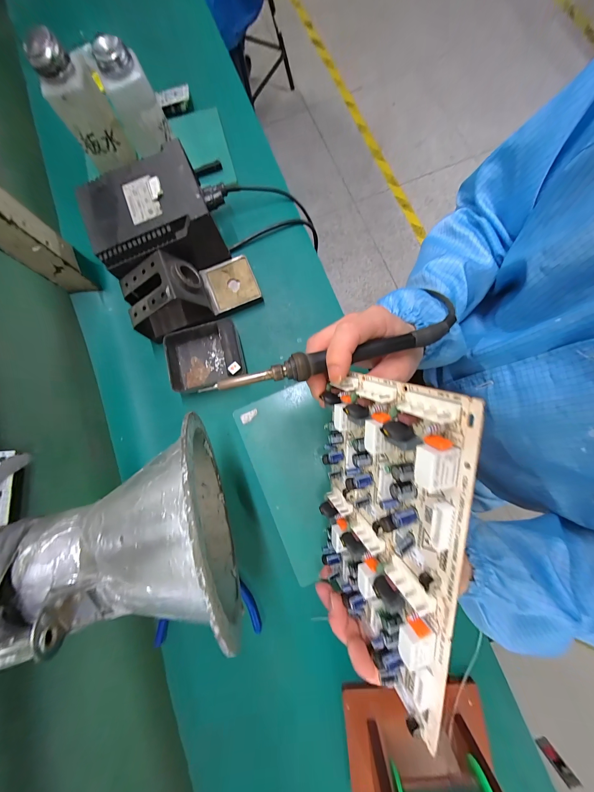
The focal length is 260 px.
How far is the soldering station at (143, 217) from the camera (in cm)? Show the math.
Edge pixels: (167, 142), (221, 263)
True size ≈ 17.1 cm
Size in pixels = √((221 − 167)² + (263 − 142)²) = 133 px
Distance = focal length × true size ÷ size in pixels = 260 × 17.1 ÷ 133 = 33.4 cm
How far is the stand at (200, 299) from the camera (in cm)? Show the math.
Edge pixels: (129, 310), (248, 261)
True size ≈ 16.5 cm
Size in pixels = √((248 − 129)² + (310 − 261)²) = 129 px
Distance = focal length × true size ÷ size in pixels = 260 × 16.5 ÷ 129 = 33.3 cm
